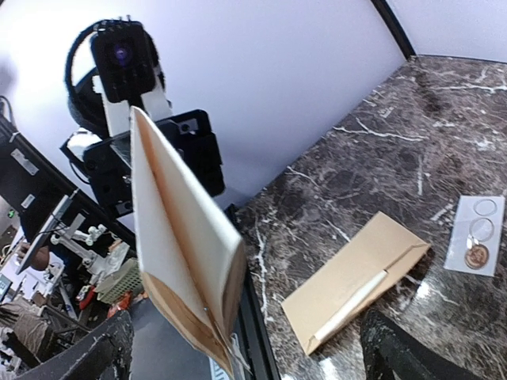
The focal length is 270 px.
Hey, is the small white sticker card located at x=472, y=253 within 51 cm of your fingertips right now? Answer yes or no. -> yes
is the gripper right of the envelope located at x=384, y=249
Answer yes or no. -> no
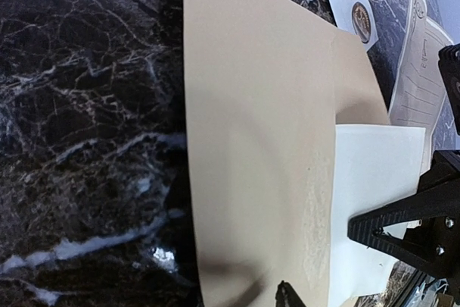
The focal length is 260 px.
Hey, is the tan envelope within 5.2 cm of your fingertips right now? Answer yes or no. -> no
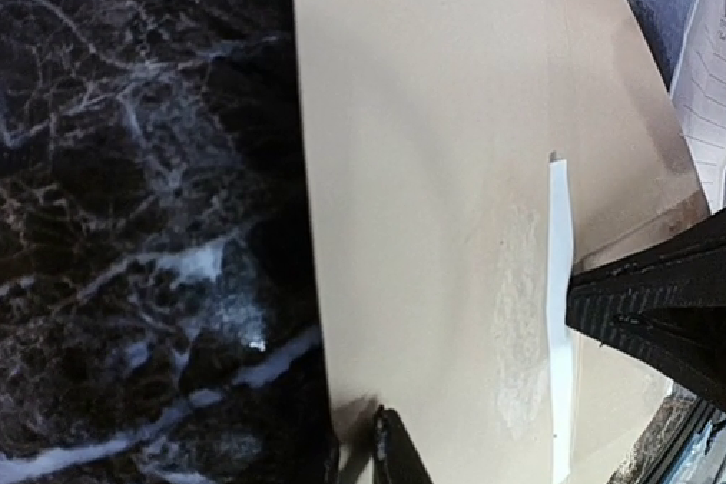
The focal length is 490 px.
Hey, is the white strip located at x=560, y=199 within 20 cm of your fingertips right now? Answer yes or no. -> yes
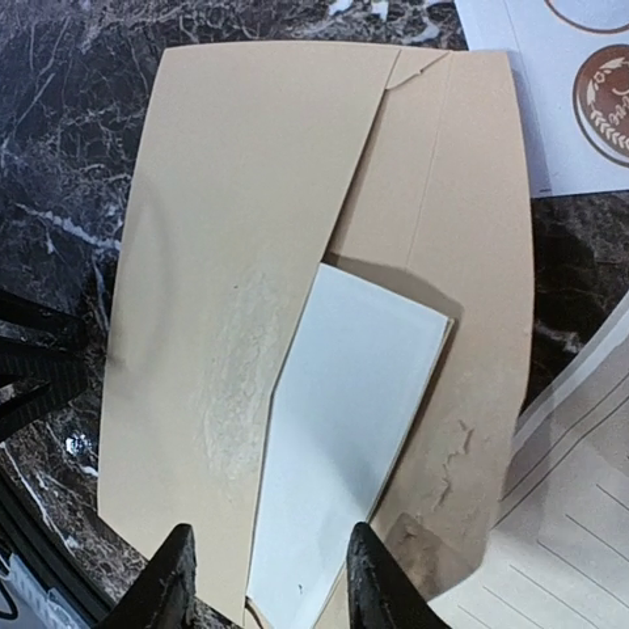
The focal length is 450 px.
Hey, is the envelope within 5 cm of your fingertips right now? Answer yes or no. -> no
